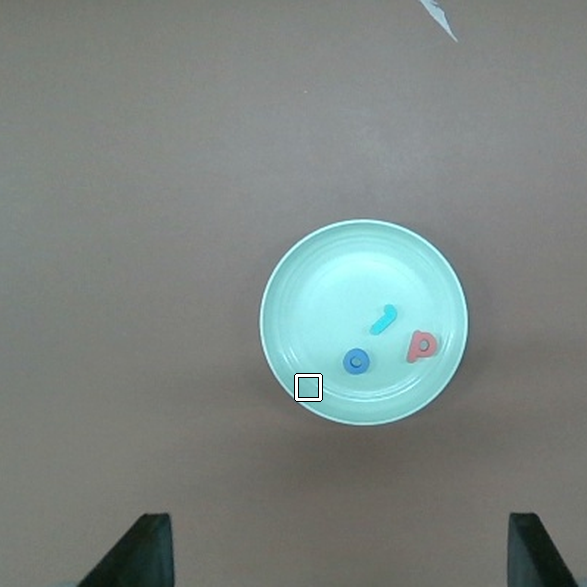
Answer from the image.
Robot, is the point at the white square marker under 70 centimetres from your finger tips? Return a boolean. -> True
